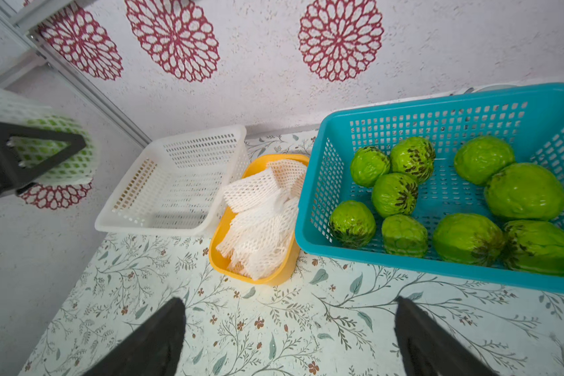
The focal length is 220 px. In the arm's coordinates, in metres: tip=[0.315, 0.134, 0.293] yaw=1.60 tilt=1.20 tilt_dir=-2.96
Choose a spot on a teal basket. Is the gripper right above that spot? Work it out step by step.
Teal basket: pixel (552, 121)
Going straight down, the gripper lands at: (369, 364)
Error right in the image ≈ 0.310 m
Error up in the image ≈ 0.242 m
Image right, in the arm's axes = (cos(yaw), sin(yaw)) = (cos(1.60), sin(1.60)) = (-0.029, 1.000)
Image up, in the arm's axes = (-sin(yaw), cos(yaw)) = (-1.000, -0.029)
Move = error right × image right + error up × image up = 0.310 × (-0.029, 1.000) + 0.242 × (-1.000, -0.029) = (-0.251, 0.303) m
New position = tip + move = (0.315, 0.134) + (-0.251, 0.303) = (0.064, 0.437) m
Length of the move = √((-0.251)² + 0.303²) = 0.393 m
Lined up (within 0.02 m)? 0.393 ≥ 0.02, so no
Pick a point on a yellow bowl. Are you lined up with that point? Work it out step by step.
Yellow bowl: pixel (219, 262)
Going straight down, the gripper lands at: (369, 364)
Error right in the image ≈ -0.224 m
Error up in the image ≈ 0.137 m
Image right, in the arm's axes = (cos(yaw), sin(yaw)) = (cos(1.60), sin(1.60)) = (-0.029, 1.000)
Image up, in the arm's axes = (-sin(yaw), cos(yaw)) = (-1.000, -0.029)
Move = error right × image right + error up × image up = -0.224 × (-0.029, 1.000) + 0.137 × (-1.000, -0.029) = (-0.131, -0.228) m
New position = tip + move = (0.315, 0.134) + (-0.131, -0.228) = (0.184, -0.094) m
Length of the move = √((-0.131)² + (-0.228)²) = 0.263 m
Lined up (within 0.02 m)? 0.263 ≥ 0.02, so no
